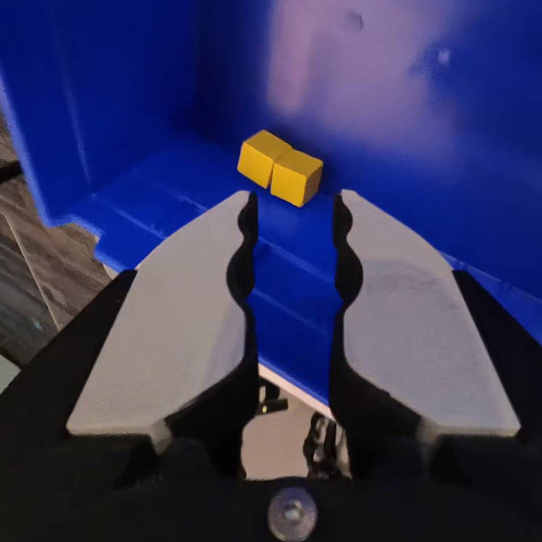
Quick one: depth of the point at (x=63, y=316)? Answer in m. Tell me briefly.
The point at (x=63, y=316) appears at a camera distance of 3.456 meters.

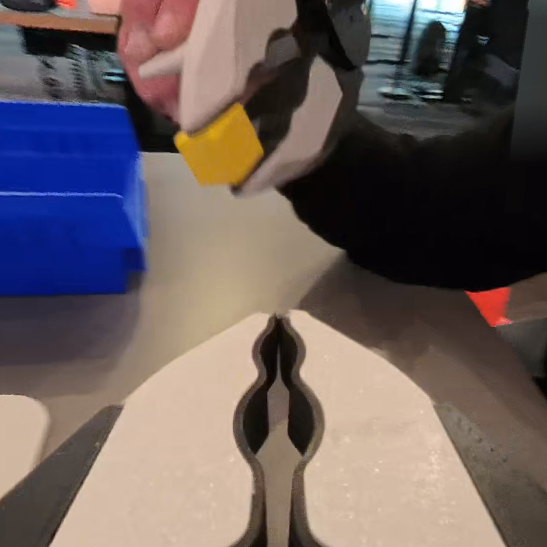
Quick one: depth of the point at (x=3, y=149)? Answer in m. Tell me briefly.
The point at (x=3, y=149) appears at a camera distance of 0.589 meters.

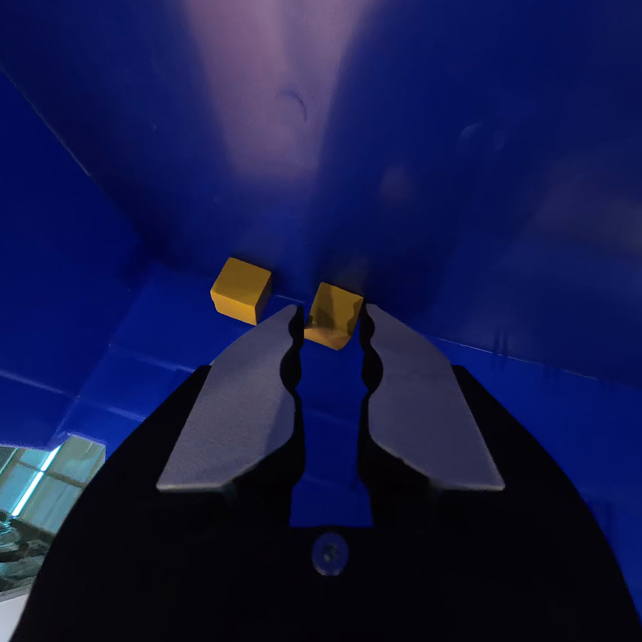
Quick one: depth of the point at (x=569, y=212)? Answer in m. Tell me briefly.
The point at (x=569, y=212) appears at a camera distance of 0.076 meters.

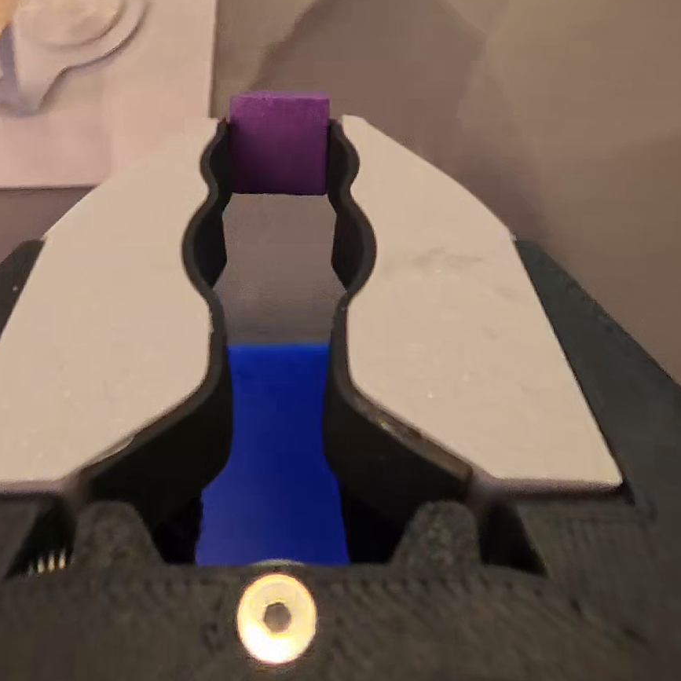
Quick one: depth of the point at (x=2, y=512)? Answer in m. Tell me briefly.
The point at (x=2, y=512) appears at a camera distance of 0.063 meters.

